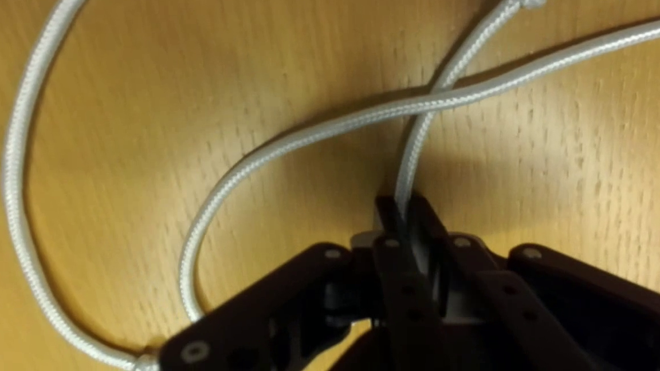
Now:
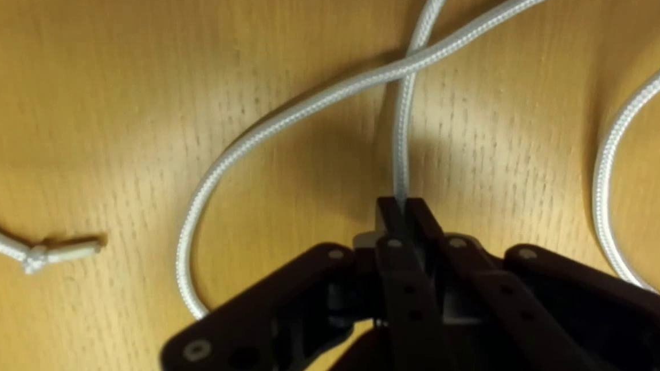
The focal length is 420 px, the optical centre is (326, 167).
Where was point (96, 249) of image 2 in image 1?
hidden
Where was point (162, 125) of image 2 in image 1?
[243, 235]
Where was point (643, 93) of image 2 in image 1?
out of view
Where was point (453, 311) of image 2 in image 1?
on the gripper
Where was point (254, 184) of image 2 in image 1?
hidden
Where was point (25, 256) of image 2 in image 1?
[132, 366]
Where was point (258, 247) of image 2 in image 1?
hidden
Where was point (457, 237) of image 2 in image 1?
on the gripper
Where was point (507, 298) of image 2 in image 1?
on the gripper
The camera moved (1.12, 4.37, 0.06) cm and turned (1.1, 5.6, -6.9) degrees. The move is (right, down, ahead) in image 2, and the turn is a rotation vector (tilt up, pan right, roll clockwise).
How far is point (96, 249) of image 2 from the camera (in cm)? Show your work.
Same point in image 1: hidden, so can't triangulate
Depth ≈ 18.1 cm
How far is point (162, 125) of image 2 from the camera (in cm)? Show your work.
Same point in image 1: (243, 235)
Lens distortion: small
With the camera's turn undone = (243, 235) rotated by (-1.1, -5.6, 6.9) degrees = (191, 232)
Shift in y = 232 − 125 = 107 px
Pixels from centre = 232 − 167 = 65 px
Depth = (focal length × move down − pixels from centre × move ahead) / shift = (420 × 4.37 − 65 × 0.06) / 107 = (1835.4 − 3.9) / 107 = 1831.5 / 107 = 17.1 cm
